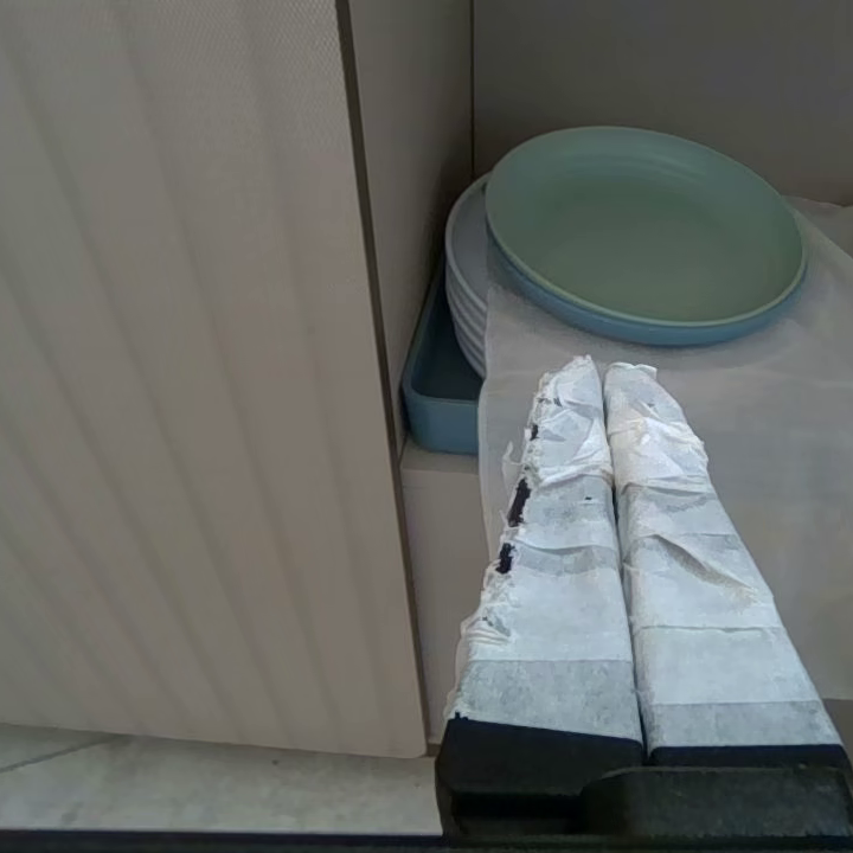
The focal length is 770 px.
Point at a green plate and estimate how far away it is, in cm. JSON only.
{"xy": [642, 224], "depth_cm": 47.9}
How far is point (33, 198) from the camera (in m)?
0.278
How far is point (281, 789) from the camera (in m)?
0.630
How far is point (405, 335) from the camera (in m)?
0.382
